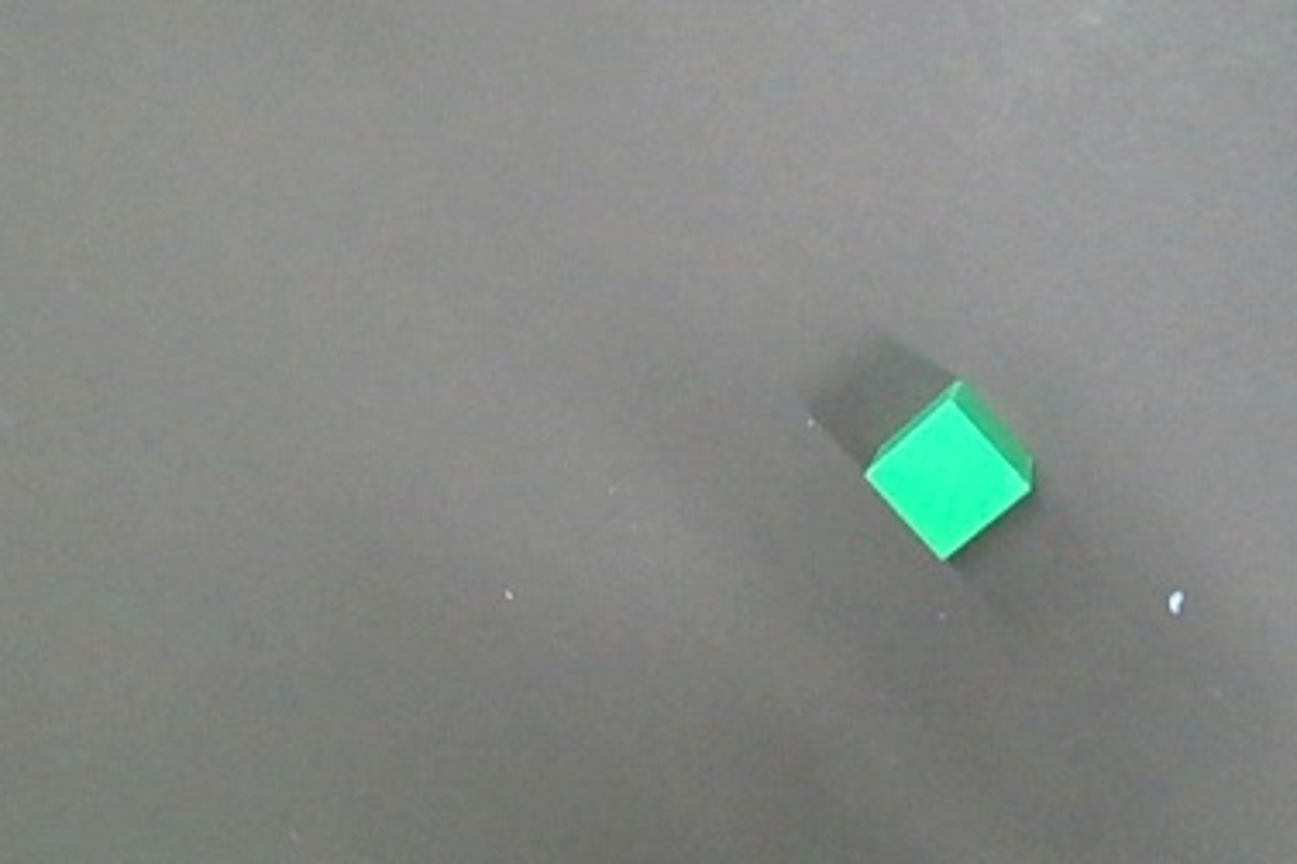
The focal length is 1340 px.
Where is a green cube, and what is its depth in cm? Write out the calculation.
Location: (954, 469)
Edge pixels: (911, 425), (997, 519)
Apparent size = √((997 − 911)² + (519 − 425)²) = 127 px
Actual size ≈ 3.7 cm
Depth = focal length × actual size / apparent size = 1340 × 3.7 / 127 = 39.0 cm
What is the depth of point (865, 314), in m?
0.420
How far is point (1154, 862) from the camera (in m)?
0.449
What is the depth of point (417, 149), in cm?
43.6
